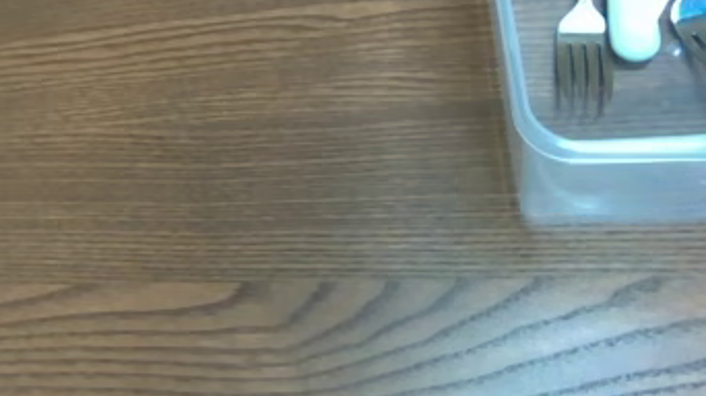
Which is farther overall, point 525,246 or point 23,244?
point 23,244

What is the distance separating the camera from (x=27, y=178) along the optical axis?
35.5 cm

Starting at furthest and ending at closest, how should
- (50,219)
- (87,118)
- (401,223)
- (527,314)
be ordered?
(87,118) > (50,219) > (401,223) > (527,314)

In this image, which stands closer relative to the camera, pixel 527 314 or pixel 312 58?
pixel 527 314

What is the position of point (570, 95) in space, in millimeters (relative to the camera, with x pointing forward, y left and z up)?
(338, -103, 49)

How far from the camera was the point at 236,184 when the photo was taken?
1.113 feet

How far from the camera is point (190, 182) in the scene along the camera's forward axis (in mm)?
342

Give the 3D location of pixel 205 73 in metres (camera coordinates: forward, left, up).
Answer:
(0.368, 0.083, 0.070)

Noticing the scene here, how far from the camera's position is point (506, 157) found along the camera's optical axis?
0.329 m

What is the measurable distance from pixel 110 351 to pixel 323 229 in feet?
0.388

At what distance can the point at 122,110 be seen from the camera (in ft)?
1.200

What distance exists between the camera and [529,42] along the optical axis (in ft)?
1.153

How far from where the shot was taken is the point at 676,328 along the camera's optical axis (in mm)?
292

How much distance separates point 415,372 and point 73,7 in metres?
0.300

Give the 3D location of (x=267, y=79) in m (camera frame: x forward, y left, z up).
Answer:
(0.361, 0.047, 0.065)

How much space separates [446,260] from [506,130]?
0.071 meters

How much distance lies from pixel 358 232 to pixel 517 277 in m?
0.073

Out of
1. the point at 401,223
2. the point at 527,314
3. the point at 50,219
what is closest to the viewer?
the point at 527,314

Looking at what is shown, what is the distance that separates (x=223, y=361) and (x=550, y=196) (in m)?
0.158

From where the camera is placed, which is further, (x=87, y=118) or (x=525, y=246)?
(x=87, y=118)

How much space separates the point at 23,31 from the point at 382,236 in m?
0.266

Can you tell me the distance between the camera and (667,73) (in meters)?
0.337

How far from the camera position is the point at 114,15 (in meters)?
0.393
